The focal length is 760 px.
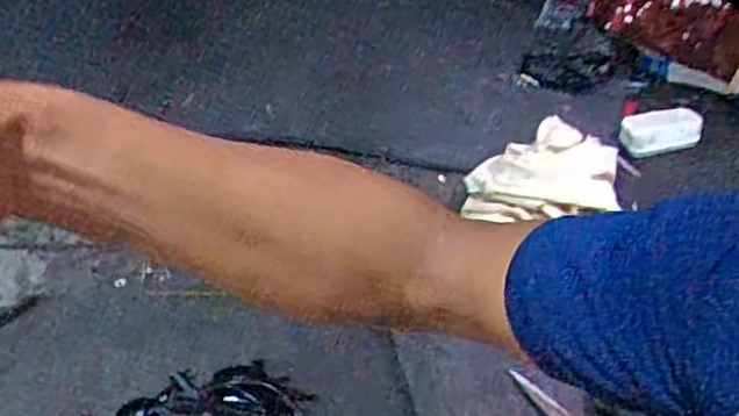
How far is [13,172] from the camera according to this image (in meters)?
0.311

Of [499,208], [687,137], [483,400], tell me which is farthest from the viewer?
[687,137]

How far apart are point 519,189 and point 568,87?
347mm

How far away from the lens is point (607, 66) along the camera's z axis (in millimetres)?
1361

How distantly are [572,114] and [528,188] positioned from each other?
1.147ft

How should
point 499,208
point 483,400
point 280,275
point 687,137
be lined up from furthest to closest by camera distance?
point 687,137 > point 499,208 > point 483,400 > point 280,275

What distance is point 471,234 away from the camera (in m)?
0.411

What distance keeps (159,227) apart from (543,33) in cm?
128.6

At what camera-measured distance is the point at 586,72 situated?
1.364m

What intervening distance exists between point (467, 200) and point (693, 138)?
0.420m

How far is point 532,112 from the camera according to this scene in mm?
1360

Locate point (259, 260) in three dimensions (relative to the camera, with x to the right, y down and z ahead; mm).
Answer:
(-54, 26, 378)

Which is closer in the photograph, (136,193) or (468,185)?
(136,193)

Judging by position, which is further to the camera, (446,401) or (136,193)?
(446,401)

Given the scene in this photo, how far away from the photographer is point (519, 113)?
1353 millimetres

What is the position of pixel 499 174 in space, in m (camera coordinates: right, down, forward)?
(0.189, -0.048, 1.116)

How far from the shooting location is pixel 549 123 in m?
1.190

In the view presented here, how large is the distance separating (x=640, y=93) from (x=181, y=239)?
1.194 metres

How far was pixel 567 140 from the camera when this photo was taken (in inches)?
45.19

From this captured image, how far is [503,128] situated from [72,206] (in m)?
1.148

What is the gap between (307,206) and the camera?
0.380 m

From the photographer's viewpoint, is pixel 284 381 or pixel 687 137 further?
pixel 687 137

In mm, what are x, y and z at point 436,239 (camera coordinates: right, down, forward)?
(35, 17, 403)
